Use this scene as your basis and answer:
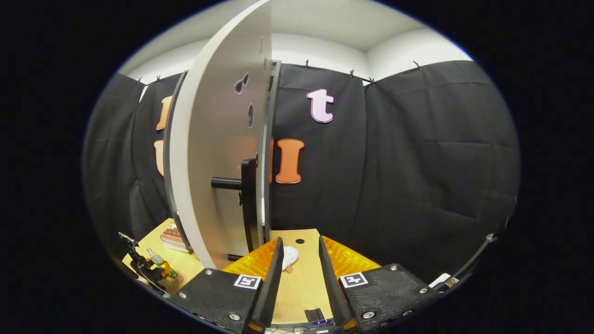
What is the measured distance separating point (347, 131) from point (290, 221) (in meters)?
0.24

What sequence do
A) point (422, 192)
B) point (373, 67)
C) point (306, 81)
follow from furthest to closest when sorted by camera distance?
point (373, 67), point (306, 81), point (422, 192)

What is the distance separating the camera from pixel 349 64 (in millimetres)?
401

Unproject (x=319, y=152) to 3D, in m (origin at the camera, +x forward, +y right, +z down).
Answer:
(0.284, 0.042, -0.040)

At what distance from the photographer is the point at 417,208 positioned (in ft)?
0.61

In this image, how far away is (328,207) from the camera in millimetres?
303

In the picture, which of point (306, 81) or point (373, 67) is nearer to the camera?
point (306, 81)

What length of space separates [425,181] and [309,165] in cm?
21.7

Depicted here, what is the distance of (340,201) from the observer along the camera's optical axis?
30.5cm

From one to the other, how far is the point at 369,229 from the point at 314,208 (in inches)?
5.36

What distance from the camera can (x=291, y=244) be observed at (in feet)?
0.80

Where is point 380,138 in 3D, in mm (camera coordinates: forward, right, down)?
(269, 171, -77)

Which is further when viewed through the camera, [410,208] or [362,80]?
[362,80]

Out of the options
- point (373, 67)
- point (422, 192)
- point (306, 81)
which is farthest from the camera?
point (373, 67)

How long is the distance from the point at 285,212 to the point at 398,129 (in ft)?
0.97

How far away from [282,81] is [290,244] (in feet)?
1.16

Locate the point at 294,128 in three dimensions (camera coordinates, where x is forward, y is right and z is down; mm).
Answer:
(269, -6, -89)

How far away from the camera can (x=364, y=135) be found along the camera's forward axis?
0.960 feet

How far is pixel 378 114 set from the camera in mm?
269

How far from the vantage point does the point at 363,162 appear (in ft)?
0.98

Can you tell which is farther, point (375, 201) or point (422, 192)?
point (375, 201)

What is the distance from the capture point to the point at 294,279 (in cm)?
15.3

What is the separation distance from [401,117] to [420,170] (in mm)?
120
